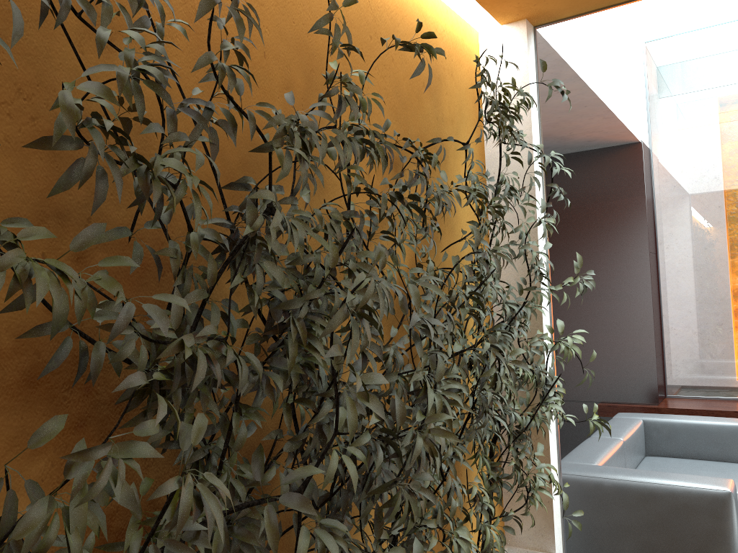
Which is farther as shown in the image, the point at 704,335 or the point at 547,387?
the point at 704,335

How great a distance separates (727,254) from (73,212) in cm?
601

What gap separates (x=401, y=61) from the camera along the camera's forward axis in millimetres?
2559

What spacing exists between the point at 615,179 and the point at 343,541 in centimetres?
547

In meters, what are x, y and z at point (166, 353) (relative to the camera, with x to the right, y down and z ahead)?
(-0.34, 0.13, 1.06)

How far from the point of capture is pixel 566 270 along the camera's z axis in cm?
619

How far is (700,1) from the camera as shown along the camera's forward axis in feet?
17.1

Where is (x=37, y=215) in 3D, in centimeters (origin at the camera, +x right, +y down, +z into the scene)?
(-65, -12, 125)

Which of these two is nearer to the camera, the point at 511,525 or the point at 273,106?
the point at 273,106

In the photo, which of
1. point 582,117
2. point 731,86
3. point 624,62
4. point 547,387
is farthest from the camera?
point 731,86

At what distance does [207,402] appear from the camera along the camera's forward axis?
4.20 feet

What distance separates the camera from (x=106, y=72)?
140 centimetres

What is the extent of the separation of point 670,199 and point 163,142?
596 cm

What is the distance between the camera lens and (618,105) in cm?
503

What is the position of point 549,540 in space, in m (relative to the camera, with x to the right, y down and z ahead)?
(0.86, 1.26, 3.06)

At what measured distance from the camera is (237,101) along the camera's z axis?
1.74 metres

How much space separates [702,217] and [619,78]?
1741mm

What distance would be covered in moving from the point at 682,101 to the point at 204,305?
6.10 metres

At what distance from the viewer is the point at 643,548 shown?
324 centimetres

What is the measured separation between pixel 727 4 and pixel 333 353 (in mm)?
5431

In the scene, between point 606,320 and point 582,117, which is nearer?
point 582,117

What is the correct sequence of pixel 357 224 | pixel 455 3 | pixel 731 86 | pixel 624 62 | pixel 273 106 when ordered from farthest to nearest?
pixel 455 3
pixel 731 86
pixel 624 62
pixel 357 224
pixel 273 106

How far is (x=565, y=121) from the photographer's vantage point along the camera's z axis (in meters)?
5.05
